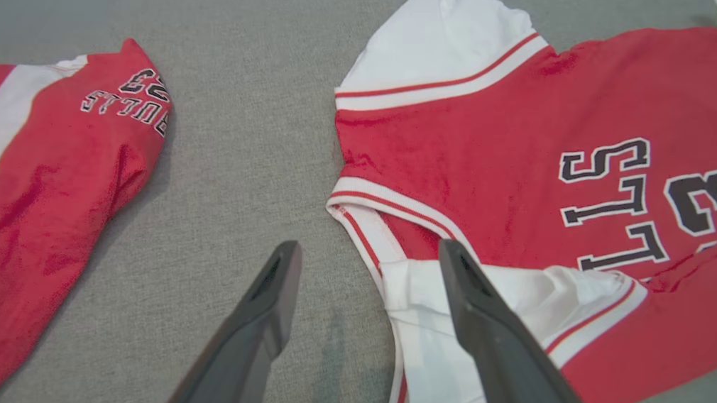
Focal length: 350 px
The surface at <253, 67> has a depth from the camera of 27.3 centimetres.
Measured from the camera, the closer of the surface at <505, 392> and the surface at <179, 157> is the surface at <505, 392>.
In this image, the depth of the surface at <425, 213> is roughly 21.0 centimetres.
From where the picture was taken, the surface at <317, 79> is about 26.4 centimetres away.
The surface at <233, 163> appears at a camera distance of 23.5 centimetres.
